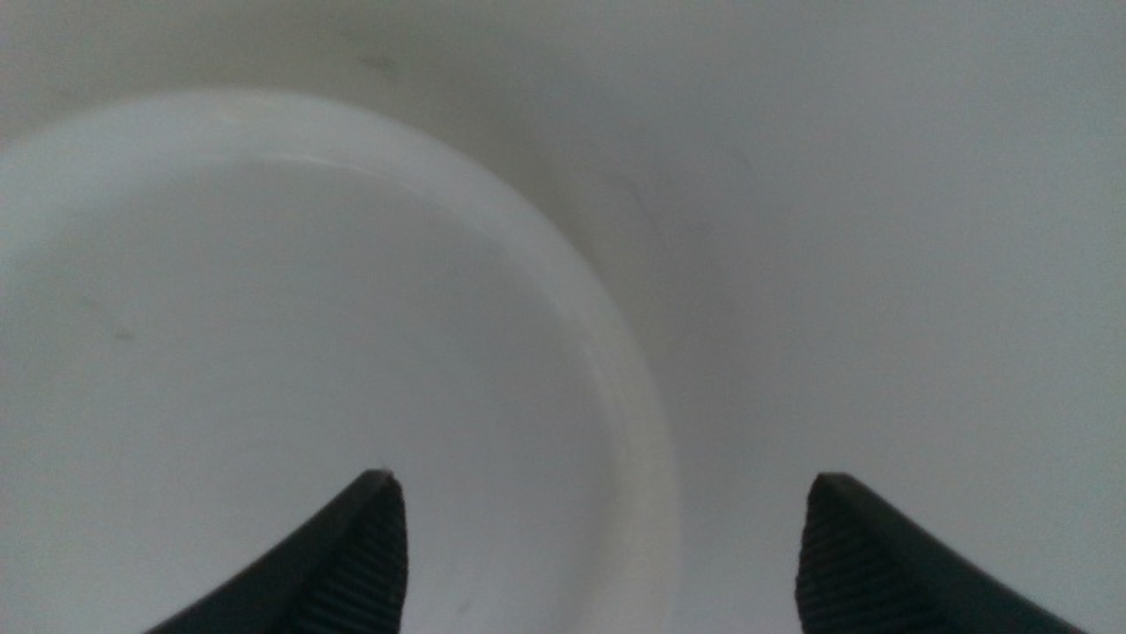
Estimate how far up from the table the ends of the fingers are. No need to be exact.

3 inches

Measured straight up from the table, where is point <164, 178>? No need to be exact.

0 inches

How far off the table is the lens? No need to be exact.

7 inches

